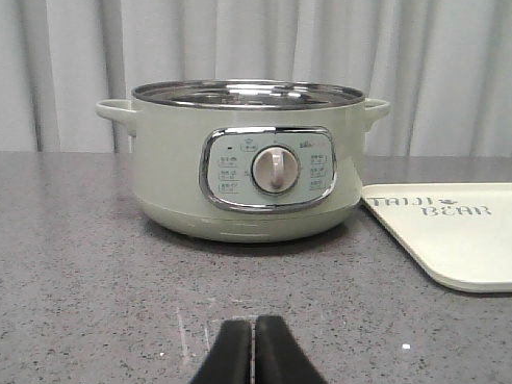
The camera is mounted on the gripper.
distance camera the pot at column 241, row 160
Close to 43.1 cm.
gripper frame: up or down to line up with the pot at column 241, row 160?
Move down.
